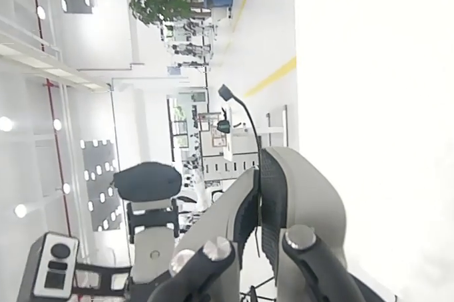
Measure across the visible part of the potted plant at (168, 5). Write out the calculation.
Real size ≈ 103.0 cm
Edge pixels: (132, 13), (190, 1)
Size in the image = √((190 - 132)² + (13 - 1)²) = 59 px
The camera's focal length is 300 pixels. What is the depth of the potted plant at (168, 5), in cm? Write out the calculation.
Depth = focal length · real size / size in the image = 300 · 103.0 / 59 = 523.7 cm
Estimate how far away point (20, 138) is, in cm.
583.7
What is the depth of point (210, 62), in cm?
643.2
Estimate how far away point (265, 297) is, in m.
4.133
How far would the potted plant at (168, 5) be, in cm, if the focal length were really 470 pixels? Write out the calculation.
Depth = focal length · real size / size in the image = 470 · 103.0 / 59 = 820.5 cm
